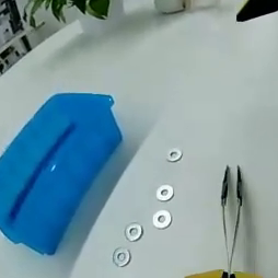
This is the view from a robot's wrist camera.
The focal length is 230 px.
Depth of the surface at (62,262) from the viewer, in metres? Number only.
0.189

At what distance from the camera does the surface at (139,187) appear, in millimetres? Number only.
213

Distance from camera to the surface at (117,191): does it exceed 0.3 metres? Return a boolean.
False

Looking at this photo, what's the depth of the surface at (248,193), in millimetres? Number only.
168

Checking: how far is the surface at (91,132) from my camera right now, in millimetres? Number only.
225

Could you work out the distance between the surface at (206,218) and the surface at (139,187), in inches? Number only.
2.8

